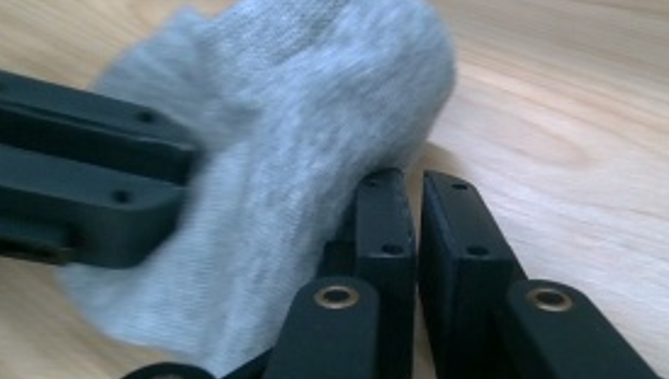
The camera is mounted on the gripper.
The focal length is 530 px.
The spot at pixel (334, 78) closer than the spot at pixel (40, 49)? (yes/no)

yes

Which one's nearer, the spot at pixel (400, 353) or the spot at pixel (100, 295)?

the spot at pixel (400, 353)

Estimate the camera's range to the spot at pixel (315, 8). Report lengths in cm.

9.2 centimetres

The spot at pixel (487, 47) to the spot at pixel (100, 295), how far in cm?

10.9 centimetres

Give me the range from the camera to the spot at pixel (324, 229). Report lengths in cm.

9.3 centimetres

Next, the distance between the spot at pixel (40, 49) and the spot at pixel (400, 353). Report lengths in cm.

16.9 centimetres

